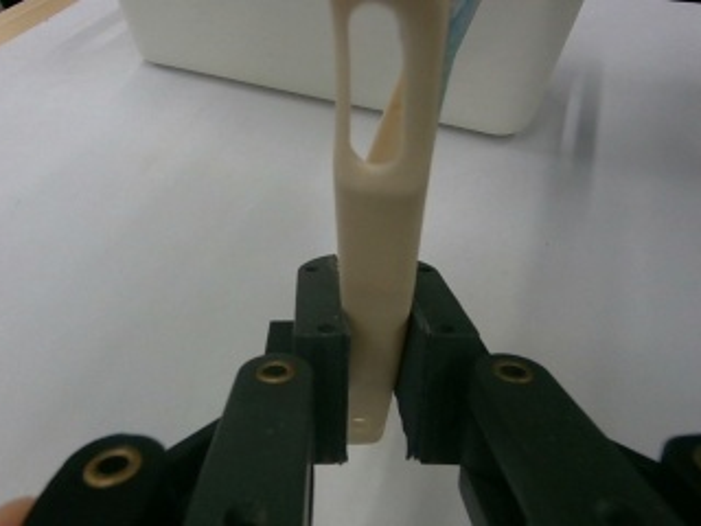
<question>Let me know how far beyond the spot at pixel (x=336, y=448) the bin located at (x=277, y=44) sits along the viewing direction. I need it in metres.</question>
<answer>0.194 m</answer>
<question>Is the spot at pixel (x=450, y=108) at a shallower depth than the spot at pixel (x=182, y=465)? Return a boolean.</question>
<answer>False</answer>
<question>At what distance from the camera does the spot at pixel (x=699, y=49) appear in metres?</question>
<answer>0.365 m</answer>
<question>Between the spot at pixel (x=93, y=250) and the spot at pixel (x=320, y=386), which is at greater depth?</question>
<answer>The spot at pixel (x=93, y=250)</answer>
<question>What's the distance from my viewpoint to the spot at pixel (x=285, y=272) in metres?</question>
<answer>0.215 m</answer>
